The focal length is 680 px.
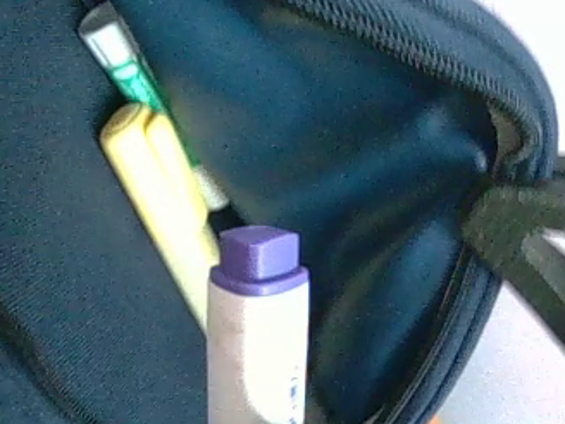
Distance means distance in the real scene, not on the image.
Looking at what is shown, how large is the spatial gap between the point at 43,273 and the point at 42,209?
0.02m

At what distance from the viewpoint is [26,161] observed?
164 mm

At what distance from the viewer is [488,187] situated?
0.16m

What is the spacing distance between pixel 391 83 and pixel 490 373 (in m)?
0.56

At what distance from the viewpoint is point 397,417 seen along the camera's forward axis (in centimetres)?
19.3

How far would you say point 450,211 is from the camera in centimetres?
17.1

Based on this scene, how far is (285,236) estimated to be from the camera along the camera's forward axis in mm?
83

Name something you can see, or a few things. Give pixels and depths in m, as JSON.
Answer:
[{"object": "purple cap", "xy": [260, 255], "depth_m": 0.080}, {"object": "yellow marker", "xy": [157, 207], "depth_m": 0.221}, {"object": "green-tipped pen", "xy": [116, 52], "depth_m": 0.207}]

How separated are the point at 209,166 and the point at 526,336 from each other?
0.52 m

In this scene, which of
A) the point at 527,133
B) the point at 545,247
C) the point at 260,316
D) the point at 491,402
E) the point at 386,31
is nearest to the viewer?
the point at 260,316

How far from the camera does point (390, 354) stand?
0.20 metres

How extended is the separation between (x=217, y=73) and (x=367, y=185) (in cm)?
5.1

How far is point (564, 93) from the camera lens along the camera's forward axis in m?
0.68

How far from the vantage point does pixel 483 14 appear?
0.384ft

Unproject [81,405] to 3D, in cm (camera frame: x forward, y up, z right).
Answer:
(15.9, -4.7, -4.9)

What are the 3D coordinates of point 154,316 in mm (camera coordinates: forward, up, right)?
(216, -34, -42)

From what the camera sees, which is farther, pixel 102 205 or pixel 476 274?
pixel 102 205
